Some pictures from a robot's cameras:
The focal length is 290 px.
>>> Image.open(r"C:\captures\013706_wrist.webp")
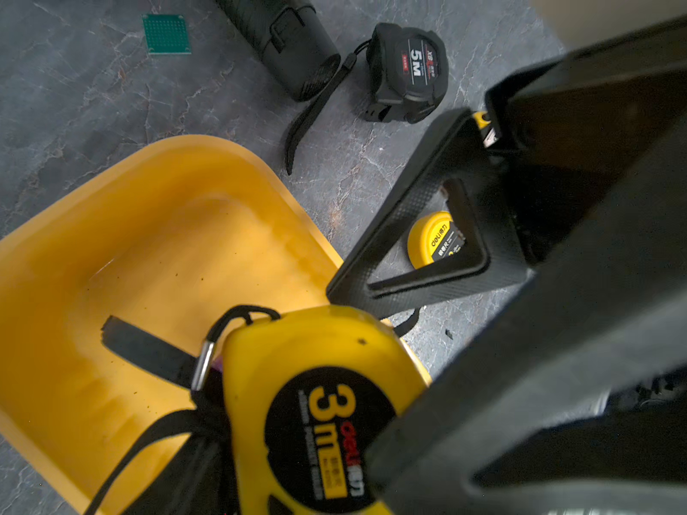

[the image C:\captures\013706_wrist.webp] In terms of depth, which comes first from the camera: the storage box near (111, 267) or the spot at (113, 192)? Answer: spot at (113, 192)
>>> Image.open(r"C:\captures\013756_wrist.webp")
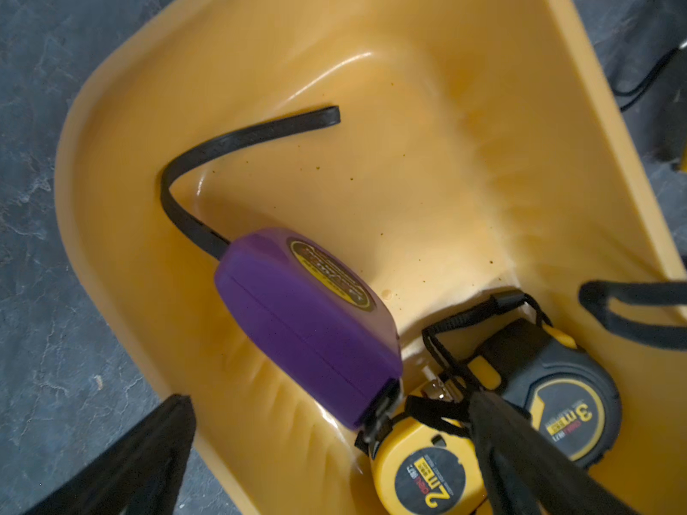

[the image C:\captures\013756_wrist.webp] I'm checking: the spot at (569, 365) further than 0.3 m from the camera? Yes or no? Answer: No.
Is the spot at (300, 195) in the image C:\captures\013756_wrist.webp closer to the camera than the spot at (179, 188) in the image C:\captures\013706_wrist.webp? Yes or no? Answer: Yes.
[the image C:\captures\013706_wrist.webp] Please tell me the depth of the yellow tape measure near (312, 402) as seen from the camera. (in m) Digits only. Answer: 0.072
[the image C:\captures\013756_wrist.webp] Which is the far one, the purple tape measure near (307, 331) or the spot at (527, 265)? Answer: spot at (527, 265)
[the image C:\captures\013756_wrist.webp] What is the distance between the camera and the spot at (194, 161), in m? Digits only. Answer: 0.131
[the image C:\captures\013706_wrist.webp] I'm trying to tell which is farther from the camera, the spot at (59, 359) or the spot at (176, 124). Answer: spot at (176, 124)
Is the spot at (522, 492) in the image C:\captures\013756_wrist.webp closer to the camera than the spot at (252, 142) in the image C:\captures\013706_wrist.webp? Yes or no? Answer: Yes.
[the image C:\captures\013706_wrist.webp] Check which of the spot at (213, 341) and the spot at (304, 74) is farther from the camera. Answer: spot at (304, 74)
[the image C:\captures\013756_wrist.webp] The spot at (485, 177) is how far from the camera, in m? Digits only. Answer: 0.147
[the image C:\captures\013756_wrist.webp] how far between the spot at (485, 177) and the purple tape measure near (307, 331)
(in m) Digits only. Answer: 0.115
